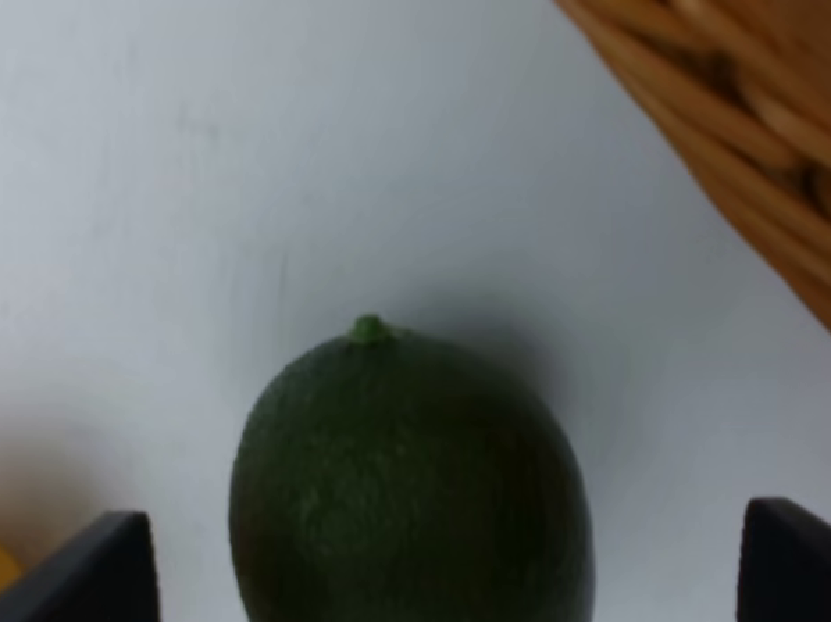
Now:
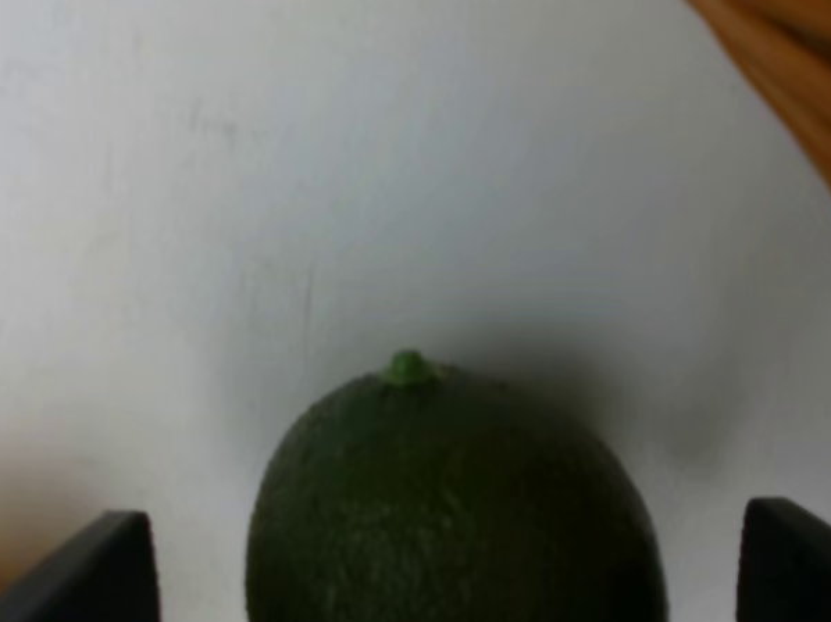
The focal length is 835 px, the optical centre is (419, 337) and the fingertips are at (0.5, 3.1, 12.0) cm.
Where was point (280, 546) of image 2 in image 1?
[259, 477]
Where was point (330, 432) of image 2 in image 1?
[301, 383]
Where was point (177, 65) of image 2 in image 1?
[164, 67]
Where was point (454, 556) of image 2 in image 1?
[405, 476]
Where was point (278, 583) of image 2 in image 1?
[258, 509]
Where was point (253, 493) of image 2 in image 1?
[236, 443]
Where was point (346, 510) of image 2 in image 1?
[316, 442]
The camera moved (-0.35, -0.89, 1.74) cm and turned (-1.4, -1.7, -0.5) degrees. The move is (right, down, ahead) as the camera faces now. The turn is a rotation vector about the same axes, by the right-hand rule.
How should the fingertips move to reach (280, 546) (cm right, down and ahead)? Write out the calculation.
Same point in image 1: (259, 477)
Lens distortion: small
Without the rotation = (259, 477) rotated by (1.4, 1.7, 0.5) degrees = (284, 454)
Disparity in y = 454 - 546 = -92 px
Pixels from centre = 454 - 337 = 117 px
Depth = (focal length × move down - pixels from centre × move ahead) / disparity = (835 × (-0.89) - 117 × 1.74) / (-92) = (-743.15 - 203.58) / (-92) = -946.73 / (-92) = 10.3 cm
Right of the camera = (x - centre x) × depth / focal length = (280 - 419) × 10.3 / 835 = -1.7 cm
Down from the camera = (y - centre y) × depth / focal length = (546 - 337) × 10.3 / 835 = 2.6 cm
From the fingertips = (right, down, depth) - fingertips = (-1.7, 2.6, 10.3) - (0.5, 3.1, 12.0) = (-2.2, -0.5, -1.7) cm
Would closing now pinch that exact spot? maybe
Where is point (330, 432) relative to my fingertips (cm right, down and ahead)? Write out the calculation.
Same point in image 1: (301, 383)
Lens distortion: small
Without the rotation = (301, 383) rotated by (1.4, 1.7, 0.5) degrees = (326, 362)
Disparity in y = 362 - 432 = -70 px
Pixels from centre = 362 - 337 = 25 px
Depth = (focal length × move down - pixels from centre × move ahead) / disparity = (835 × (-0.89) - 25 × 1.74) / (-70) = (-743.15 - 43.5) / (-70) = -786.65 / (-70) = 11.2 cm
Right of the camera = (x - centre x) × depth / focal length = (330 - 419) × 11.2 / 835 = -1.2 cm
Down from the camera = (y - centre y) × depth / focal length = (432 - 337) × 11.2 / 835 = 1.3 cm
From the fingertips = (right, down, depth) - fingertips = (-1.2, 1.3, 11.2) - (0.5, 3.1, 12.0) = (-1.7, -1.8, -0.8) cm
Would closing now pinch that exact spot? no
